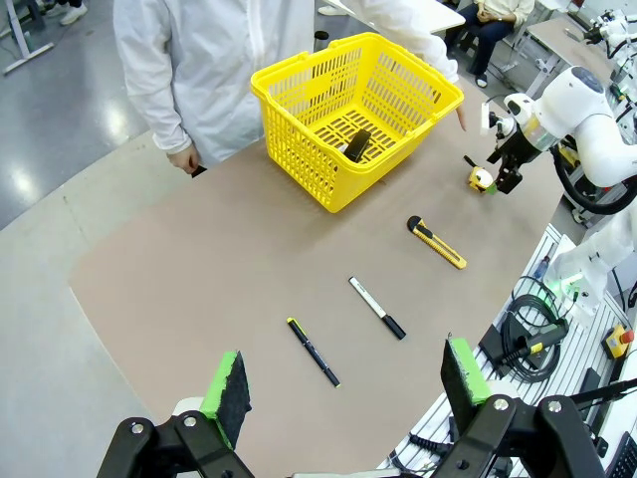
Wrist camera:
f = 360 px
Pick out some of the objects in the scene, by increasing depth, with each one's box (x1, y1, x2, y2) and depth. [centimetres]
1. white marker pen: [348, 276, 406, 340]; 58.9 cm
2. black plastic object: [409, 433, 452, 457]; 62.8 cm
3. black plastic object: [448, 415, 460, 442]; 64.7 cm
4. yellow utility knife: [407, 216, 467, 269]; 68.7 cm
5. black plastic object: [343, 129, 371, 163]; 70.8 cm
6. yellow plastic basket: [252, 33, 463, 212]; 71.1 cm
7. black plastic object: [578, 367, 601, 421]; 74.1 cm
8. yellow tape measure: [468, 166, 495, 193]; 76.5 cm

